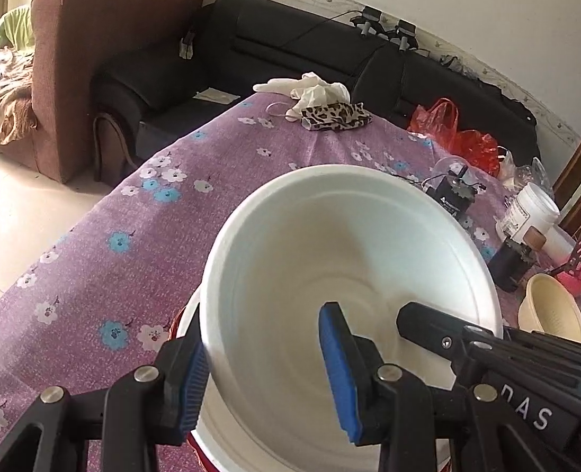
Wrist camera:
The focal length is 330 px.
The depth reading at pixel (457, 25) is 123 centimeters.
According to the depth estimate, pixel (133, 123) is 110 centimeters from the camera.
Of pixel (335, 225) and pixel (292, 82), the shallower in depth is pixel (335, 225).
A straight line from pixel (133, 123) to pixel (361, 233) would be 121 centimeters long.
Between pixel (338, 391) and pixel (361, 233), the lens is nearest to pixel (338, 391).
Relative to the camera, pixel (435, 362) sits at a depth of 14 centimeters.
